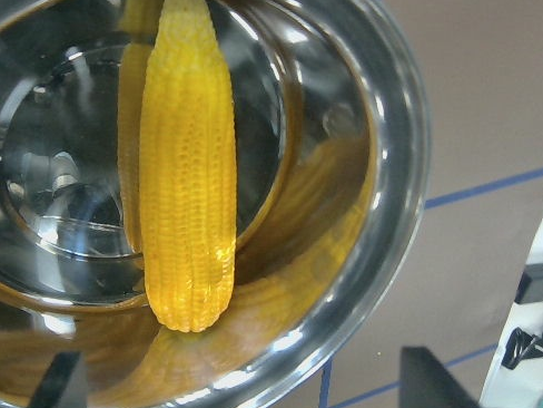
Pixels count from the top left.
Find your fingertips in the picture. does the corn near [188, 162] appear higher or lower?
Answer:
Higher
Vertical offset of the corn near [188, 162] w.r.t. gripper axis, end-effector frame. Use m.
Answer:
Up by 0.056 m
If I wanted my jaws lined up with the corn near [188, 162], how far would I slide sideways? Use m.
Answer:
Left by 0.017 m
